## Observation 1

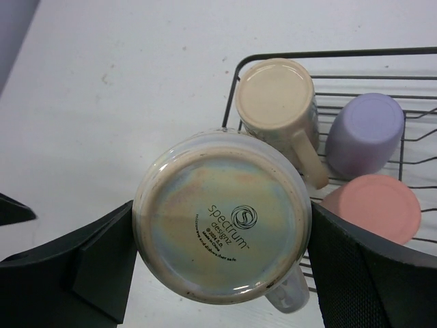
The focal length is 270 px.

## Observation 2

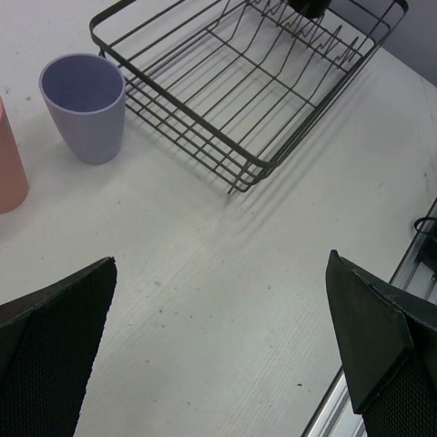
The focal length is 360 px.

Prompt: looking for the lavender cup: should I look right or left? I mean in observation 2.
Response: Left

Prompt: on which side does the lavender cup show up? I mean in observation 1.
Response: Right

